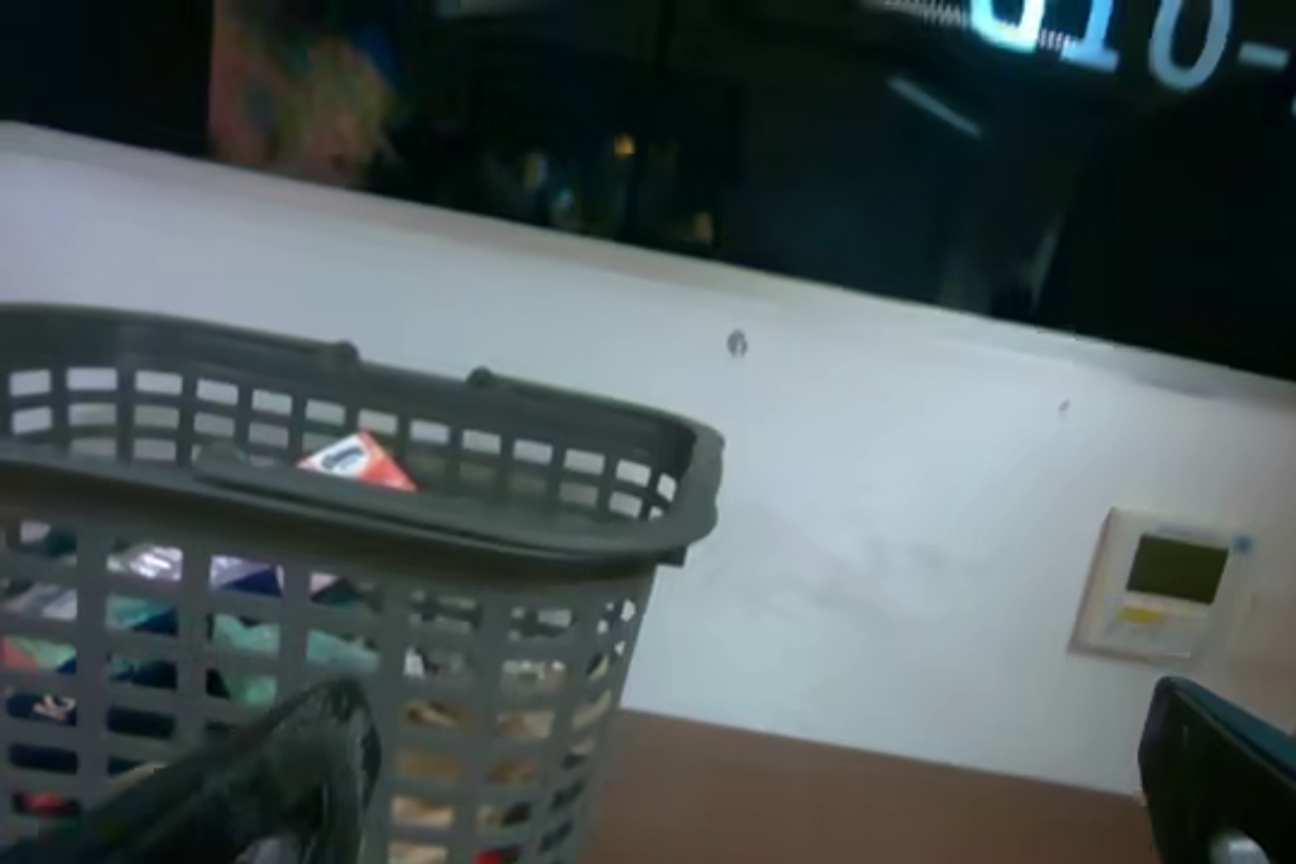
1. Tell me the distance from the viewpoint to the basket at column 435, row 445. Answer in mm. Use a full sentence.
The z-distance from the camera to the basket at column 435, row 445 is 540 mm.
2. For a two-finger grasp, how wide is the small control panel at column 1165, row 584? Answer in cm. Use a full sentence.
Side to side, the width of the small control panel at column 1165, row 584 is about 12.6 cm.
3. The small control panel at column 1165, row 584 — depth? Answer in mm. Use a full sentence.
From where the picture was taken, the small control panel at column 1165, row 584 is about 659 mm away.
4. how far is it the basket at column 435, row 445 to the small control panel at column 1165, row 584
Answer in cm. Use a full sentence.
The distance separating the basket at column 435, row 445 and the small control panel at column 1165, row 584 is roughly 59.5 cm.
